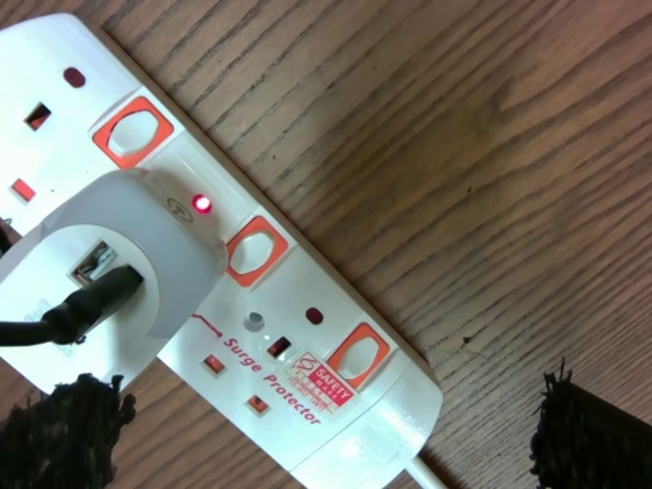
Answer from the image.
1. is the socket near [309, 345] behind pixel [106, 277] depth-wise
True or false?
True
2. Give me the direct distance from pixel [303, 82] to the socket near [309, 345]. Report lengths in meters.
Approximately 0.096 m.
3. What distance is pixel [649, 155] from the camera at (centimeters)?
I'd estimate 16.8 cm.
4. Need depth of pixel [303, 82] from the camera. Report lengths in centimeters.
16.2 cm, roughly.
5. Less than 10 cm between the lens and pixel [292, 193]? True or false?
False
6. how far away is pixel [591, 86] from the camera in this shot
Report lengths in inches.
The depth is 6.4 in.
